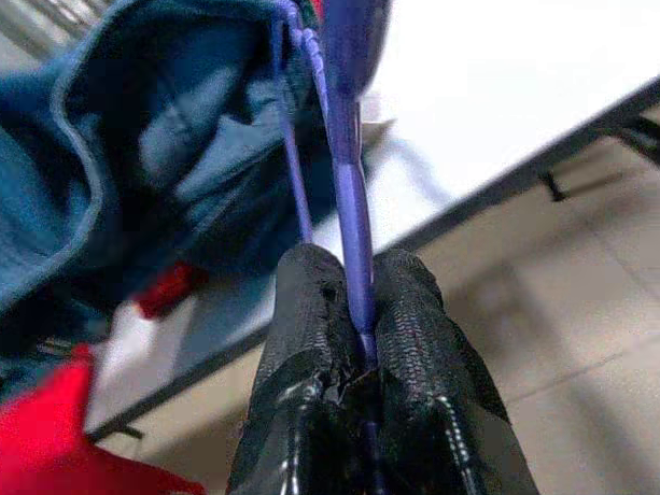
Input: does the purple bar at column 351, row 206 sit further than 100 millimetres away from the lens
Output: No
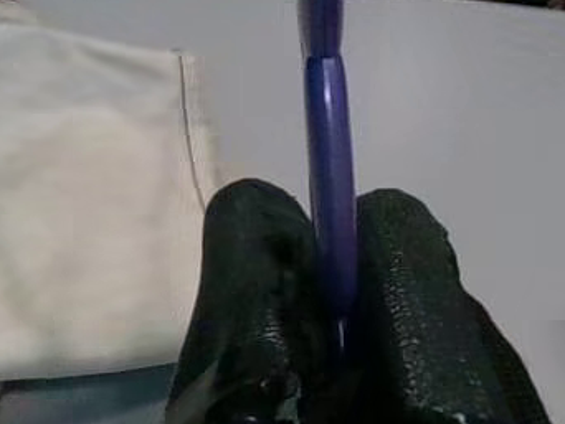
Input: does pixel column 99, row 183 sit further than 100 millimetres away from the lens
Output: Yes
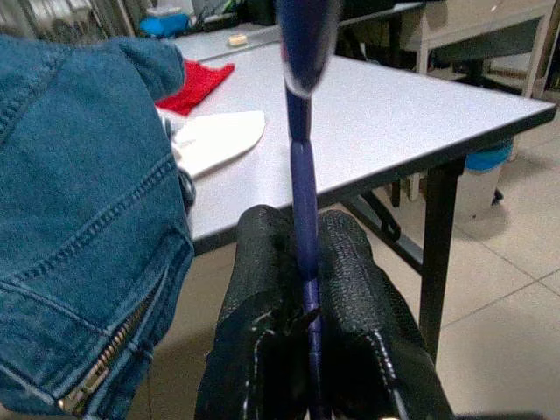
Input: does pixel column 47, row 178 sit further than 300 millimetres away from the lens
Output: No
